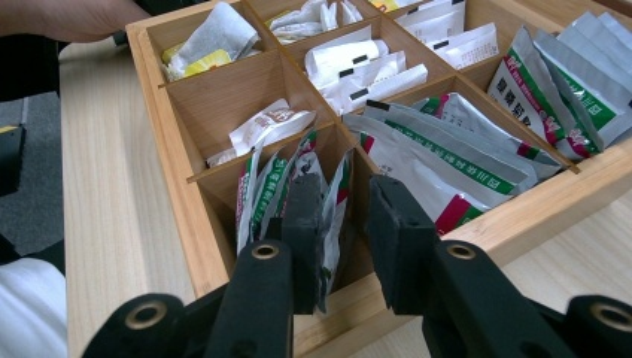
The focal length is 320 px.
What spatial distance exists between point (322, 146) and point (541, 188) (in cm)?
9.1

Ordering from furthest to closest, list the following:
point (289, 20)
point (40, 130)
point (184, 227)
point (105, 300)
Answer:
1. point (40, 130)
2. point (289, 20)
3. point (105, 300)
4. point (184, 227)

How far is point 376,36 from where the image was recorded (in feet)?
0.687

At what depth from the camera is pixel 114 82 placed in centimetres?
29.7

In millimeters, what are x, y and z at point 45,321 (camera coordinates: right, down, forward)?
(-181, 95, 216)

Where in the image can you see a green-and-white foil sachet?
(333, 217)

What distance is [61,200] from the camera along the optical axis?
95.7 centimetres

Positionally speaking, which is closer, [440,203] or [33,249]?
[440,203]

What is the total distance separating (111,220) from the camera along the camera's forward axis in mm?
211

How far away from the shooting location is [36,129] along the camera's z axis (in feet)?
3.724

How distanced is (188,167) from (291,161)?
45mm

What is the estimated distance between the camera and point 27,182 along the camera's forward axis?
100.0 cm

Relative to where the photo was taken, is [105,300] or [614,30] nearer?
[614,30]

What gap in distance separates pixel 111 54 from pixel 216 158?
21.3 centimetres

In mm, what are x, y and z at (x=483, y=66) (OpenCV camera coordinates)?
(88, -59, 168)

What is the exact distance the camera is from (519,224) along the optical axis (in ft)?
0.377

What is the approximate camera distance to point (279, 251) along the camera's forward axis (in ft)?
0.230

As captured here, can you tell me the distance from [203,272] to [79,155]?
202 mm
